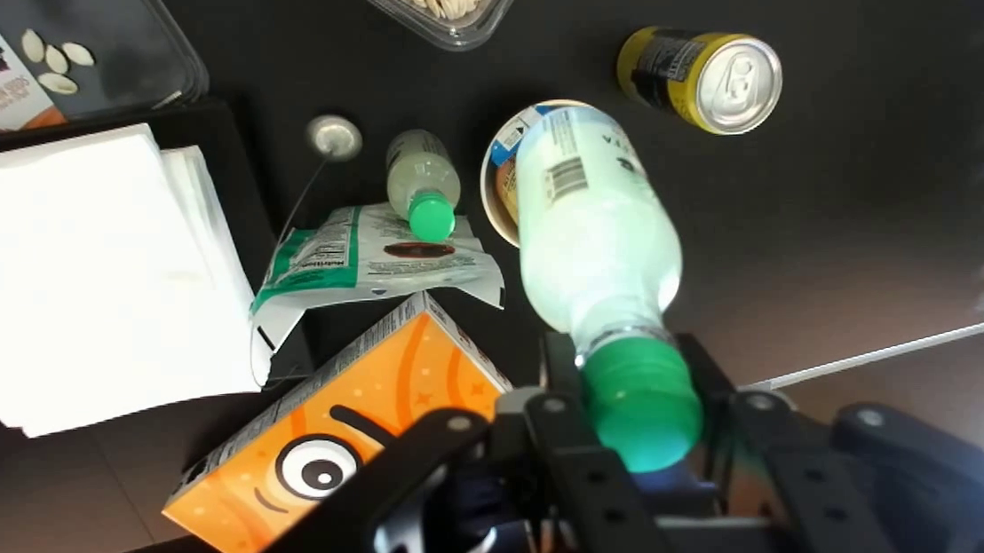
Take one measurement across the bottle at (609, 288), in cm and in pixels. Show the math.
Physical size ≈ 4.6 cm
Edges: (546, 321), (680, 253)
Apparent size = √((680 − 546)² + (321 − 253)²) = 150 px
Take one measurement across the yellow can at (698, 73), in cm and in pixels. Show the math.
Physical size ≈ 5.4 cm
Edges: (695, 124), (702, 34)
Apparent size = √((702 − 695)² + (124 − 34)²) = 90 px
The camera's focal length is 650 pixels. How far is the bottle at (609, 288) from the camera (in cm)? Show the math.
Depth = focal length × physical size ÷ apparent size = 650 × 4.6 ÷ 150 = 19.9 cm
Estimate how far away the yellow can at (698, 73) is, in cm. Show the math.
Depth = focal length × physical size ÷ apparent size = 650 × 5.4 ÷ 90 = 39.0 cm
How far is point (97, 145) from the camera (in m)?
0.39
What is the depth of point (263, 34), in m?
0.46
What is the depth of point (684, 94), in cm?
39.4
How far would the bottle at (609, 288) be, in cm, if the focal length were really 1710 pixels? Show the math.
Depth = focal length × physical size ÷ apparent size = 1710 × 4.6 ÷ 150 = 52.4 cm
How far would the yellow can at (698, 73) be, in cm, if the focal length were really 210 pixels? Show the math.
Depth = focal length × physical size ÷ apparent size = 210 × 5.4 ÷ 90 = 12.6 cm
